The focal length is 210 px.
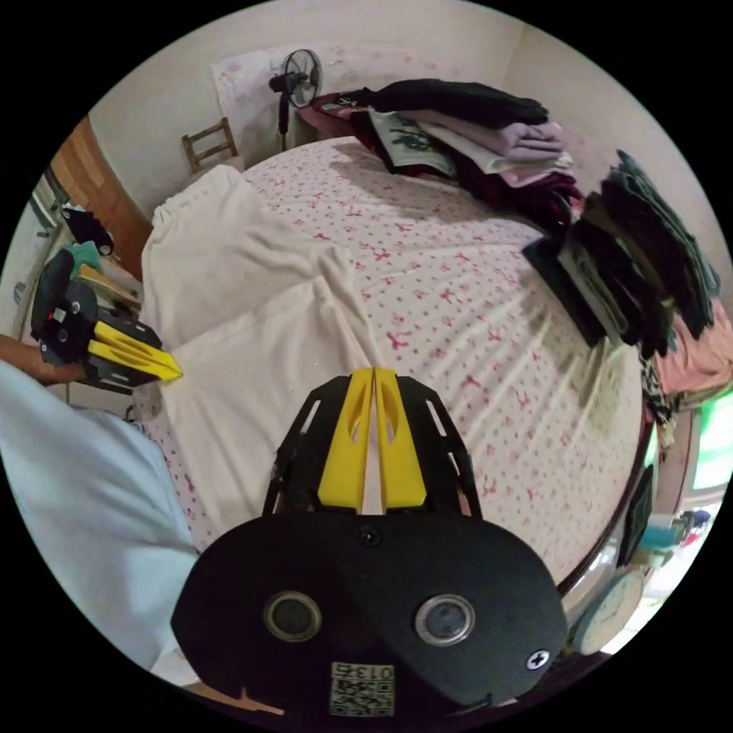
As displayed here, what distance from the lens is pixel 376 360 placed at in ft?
0.750

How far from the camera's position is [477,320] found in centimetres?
26.3

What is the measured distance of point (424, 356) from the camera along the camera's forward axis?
24.4cm

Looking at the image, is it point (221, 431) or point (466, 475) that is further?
point (221, 431)

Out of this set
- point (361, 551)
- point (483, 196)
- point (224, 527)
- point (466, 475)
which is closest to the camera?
point (361, 551)

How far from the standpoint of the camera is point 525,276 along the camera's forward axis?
0.978 ft

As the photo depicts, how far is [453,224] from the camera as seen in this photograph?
310mm

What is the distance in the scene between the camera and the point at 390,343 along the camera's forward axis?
0.803ft

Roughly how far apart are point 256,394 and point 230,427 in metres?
0.048

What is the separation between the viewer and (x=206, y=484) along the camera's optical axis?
0.586 feet

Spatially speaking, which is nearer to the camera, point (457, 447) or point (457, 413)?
point (457, 447)

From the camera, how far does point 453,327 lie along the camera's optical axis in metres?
0.256

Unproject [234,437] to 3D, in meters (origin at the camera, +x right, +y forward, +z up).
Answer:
(-0.143, 0.195, -0.072)

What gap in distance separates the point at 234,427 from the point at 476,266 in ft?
1.313

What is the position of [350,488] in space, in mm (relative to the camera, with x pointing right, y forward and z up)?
(-5, 61, -37)

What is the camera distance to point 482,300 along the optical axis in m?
0.272

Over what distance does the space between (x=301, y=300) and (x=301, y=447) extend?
0.203m

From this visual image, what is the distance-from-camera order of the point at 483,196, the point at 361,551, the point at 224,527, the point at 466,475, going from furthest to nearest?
the point at 483,196, the point at 224,527, the point at 466,475, the point at 361,551

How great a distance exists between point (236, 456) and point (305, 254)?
25.2 cm

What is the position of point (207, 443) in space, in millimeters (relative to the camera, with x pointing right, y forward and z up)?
(-179, 189, -81)

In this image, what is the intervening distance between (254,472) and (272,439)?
0.141 ft

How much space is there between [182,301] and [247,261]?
0.360 ft

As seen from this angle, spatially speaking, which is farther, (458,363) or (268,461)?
(458,363)
